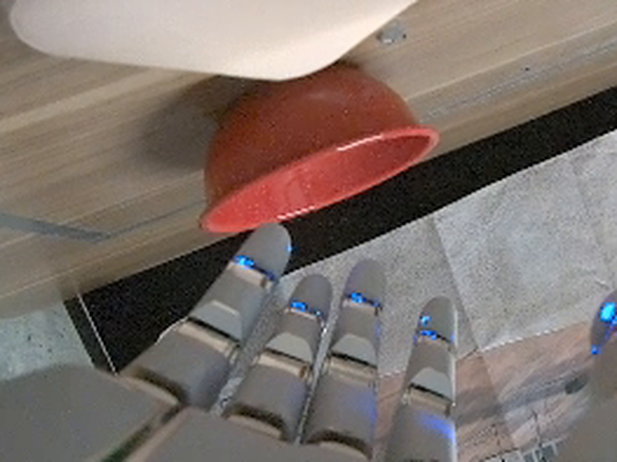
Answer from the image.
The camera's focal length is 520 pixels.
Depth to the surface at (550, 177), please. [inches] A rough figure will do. 28 inches or so.
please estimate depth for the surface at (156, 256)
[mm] 721 millimetres from the camera.
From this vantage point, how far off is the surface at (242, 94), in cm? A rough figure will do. Somewhere near 33 centimetres.
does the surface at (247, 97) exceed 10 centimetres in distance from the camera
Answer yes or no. Yes
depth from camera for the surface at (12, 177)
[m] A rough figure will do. I'd say 0.34 metres.
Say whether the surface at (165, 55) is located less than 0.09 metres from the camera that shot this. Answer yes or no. No
